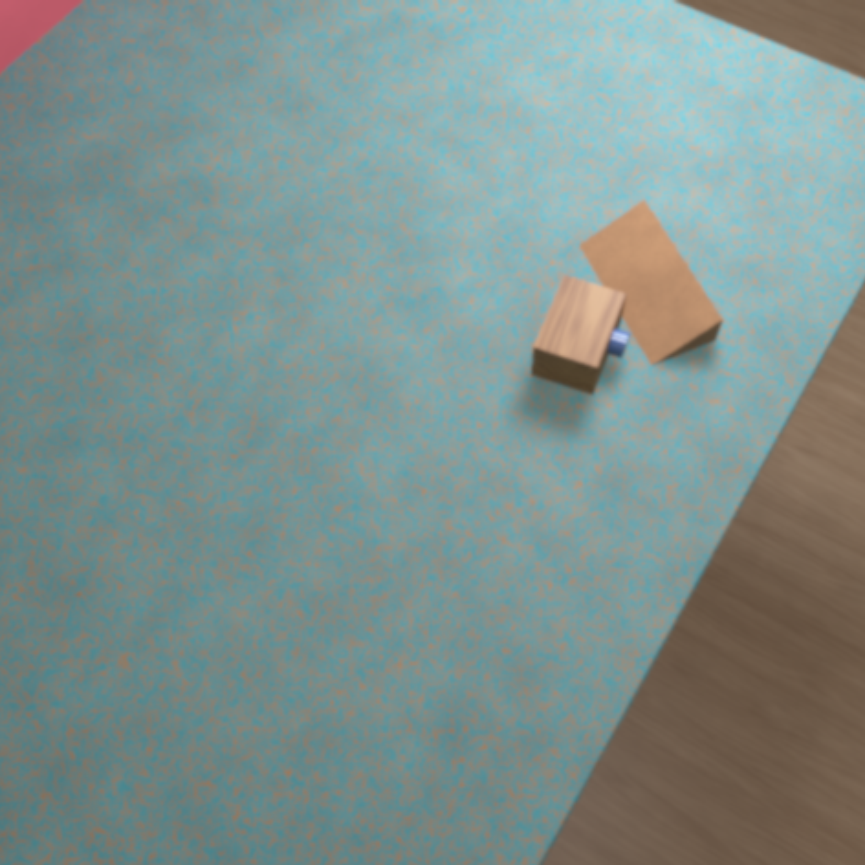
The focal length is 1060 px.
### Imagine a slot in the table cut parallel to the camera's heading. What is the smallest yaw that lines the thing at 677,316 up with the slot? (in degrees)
18

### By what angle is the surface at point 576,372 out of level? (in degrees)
90

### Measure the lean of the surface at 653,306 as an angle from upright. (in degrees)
62

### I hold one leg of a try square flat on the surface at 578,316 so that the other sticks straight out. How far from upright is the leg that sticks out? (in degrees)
0

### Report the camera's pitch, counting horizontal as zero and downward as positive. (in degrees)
62

